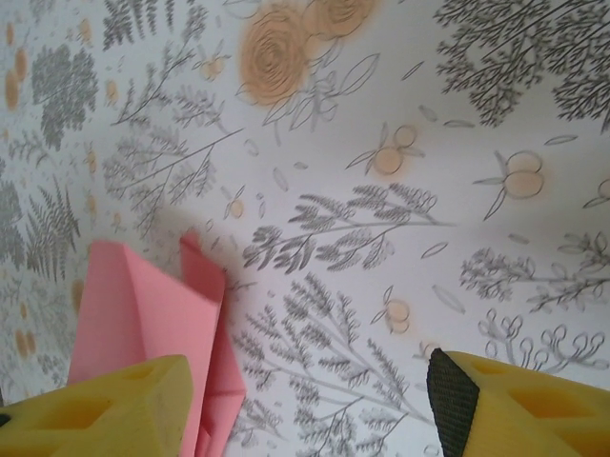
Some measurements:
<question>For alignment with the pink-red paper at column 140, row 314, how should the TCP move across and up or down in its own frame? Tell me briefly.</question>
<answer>It's 3.7 inches to the left and 2.4 inches down.</answer>
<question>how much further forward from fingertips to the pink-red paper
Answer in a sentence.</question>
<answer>Along where the gripper points, the separation between its tips and the pink-red paper is 3.9 inches.</answer>
